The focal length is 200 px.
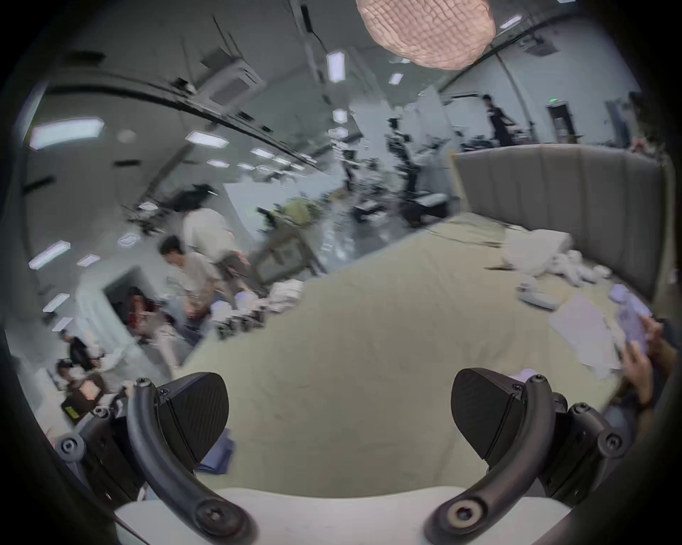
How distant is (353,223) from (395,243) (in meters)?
3.60

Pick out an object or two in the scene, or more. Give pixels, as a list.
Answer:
- phone (635, 332)

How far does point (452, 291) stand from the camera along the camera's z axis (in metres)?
0.57

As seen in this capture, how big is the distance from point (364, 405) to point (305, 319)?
50.4 cm

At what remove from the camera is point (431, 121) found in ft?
7.70

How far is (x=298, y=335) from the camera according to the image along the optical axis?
751 millimetres

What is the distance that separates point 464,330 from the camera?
1.413 ft

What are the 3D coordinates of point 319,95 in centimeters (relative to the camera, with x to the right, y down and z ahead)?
(-77.9, -621.6, 524.2)

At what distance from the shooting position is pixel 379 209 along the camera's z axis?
382.3 centimetres

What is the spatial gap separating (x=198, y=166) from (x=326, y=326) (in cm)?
824.5

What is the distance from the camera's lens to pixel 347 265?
1.14 m

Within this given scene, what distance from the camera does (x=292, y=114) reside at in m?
5.67

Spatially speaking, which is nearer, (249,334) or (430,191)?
(249,334)

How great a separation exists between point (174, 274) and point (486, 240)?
8.086 ft

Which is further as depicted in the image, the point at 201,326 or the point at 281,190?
the point at 281,190

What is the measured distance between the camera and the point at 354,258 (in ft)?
8.79

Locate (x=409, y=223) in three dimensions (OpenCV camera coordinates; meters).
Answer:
(1.006, -0.738, 2.808)

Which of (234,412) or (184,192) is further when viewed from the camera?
(184,192)
